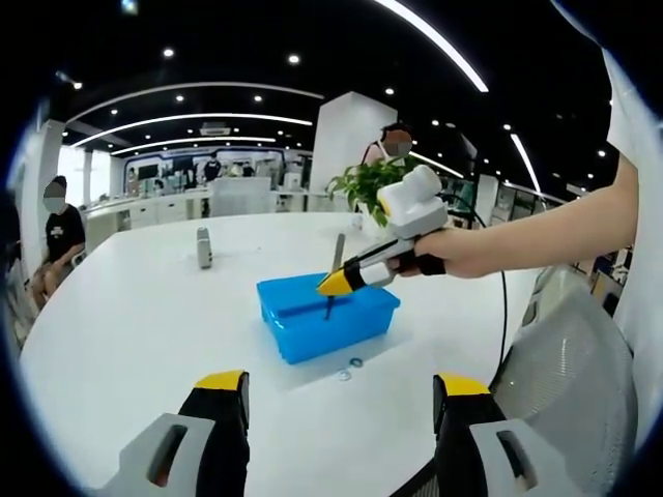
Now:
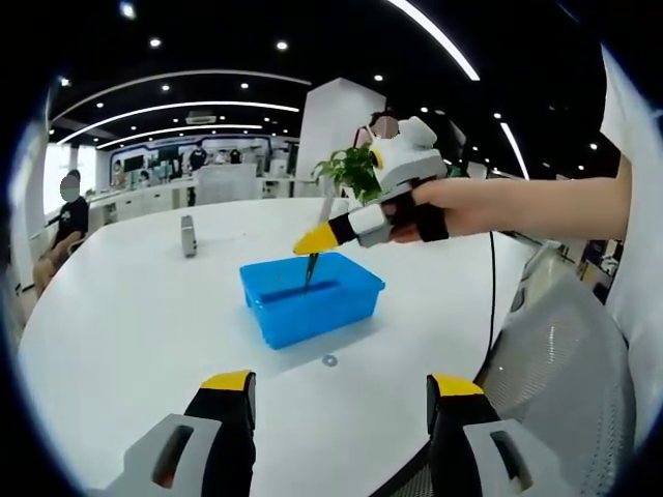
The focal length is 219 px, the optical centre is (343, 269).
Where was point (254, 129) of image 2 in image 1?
[267, 142]
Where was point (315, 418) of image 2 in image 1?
[330, 431]
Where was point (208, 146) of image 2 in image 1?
[222, 158]
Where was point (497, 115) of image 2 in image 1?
[507, 126]
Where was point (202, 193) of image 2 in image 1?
[217, 204]
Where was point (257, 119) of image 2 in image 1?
[270, 132]
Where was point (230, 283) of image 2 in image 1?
[246, 297]
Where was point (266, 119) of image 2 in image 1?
[280, 132]
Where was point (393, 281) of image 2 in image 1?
[408, 299]
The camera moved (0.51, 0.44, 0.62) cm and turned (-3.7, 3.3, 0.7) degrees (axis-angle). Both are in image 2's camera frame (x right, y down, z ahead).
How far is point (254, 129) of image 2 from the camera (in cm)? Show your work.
Match in image 1: (267, 142)
Lens distortion: too large to triangulate
Depth by eye ≈ 386.2 cm
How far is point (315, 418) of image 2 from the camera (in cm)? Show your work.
Match in image 1: (330, 431)
Lens distortion: too large to triangulate
Depth by eye ≈ 15.9 cm
